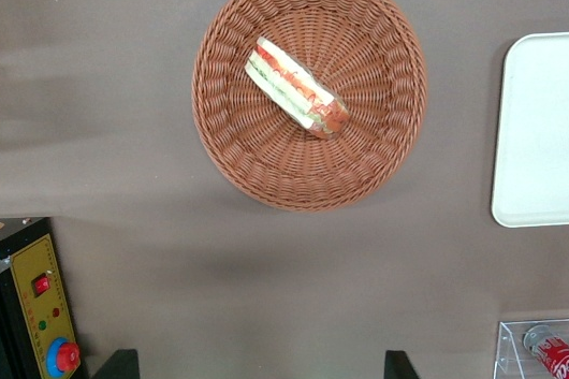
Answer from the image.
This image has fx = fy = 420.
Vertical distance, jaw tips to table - 460 millimetres
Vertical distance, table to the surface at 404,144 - 55 millimetres
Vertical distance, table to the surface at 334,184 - 32 millimetres
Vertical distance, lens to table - 599 millimetres
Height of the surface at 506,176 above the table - 0 millimetres
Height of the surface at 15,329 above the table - 129 millimetres
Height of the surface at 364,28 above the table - 17 millimetres
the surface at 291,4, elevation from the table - 23 millimetres
